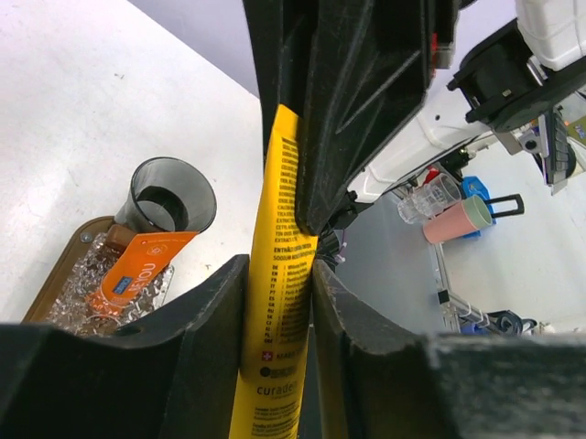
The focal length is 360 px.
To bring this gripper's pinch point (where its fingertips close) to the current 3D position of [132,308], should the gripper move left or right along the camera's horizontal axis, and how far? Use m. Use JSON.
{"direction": "left", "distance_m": 0.131}

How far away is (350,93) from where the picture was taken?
124mm

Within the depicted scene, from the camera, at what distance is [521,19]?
33.4cm

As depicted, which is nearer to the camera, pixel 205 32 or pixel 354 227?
pixel 205 32

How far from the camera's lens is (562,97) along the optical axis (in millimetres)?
376

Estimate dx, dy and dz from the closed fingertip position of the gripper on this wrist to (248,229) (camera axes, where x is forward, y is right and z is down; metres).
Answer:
(0.420, -0.062, -0.008)

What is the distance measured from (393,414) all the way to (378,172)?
481 millimetres

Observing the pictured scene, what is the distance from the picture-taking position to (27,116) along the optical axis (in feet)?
1.348

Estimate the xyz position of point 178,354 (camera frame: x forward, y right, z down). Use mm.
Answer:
(60, -19, 22)

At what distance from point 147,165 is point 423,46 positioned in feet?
0.872

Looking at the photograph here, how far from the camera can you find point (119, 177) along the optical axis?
0.456 metres

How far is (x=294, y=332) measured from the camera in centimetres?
12.6

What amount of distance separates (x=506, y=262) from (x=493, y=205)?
1.634 feet

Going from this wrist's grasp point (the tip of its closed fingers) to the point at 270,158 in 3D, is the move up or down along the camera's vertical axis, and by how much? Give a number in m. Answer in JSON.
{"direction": "up", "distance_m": 0.038}

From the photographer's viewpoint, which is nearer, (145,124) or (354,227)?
(145,124)

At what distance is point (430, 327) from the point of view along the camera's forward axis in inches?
32.05

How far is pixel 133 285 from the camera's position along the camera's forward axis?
0.285 metres

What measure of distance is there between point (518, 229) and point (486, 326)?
5.834 feet

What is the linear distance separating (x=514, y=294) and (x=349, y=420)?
2692mm

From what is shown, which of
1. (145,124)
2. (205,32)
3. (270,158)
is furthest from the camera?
(205,32)

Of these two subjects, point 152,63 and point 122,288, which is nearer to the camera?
point 122,288

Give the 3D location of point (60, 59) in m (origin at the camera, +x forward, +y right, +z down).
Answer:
(0.475, -0.308, -0.219)

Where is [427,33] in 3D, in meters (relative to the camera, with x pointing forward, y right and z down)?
(0.128, 0.049, -0.068)

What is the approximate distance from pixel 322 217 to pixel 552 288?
2617 millimetres

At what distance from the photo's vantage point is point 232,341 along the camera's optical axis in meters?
0.109

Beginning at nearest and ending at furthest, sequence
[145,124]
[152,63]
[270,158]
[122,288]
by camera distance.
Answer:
[270,158]
[122,288]
[145,124]
[152,63]

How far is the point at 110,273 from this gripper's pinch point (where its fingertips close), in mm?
191
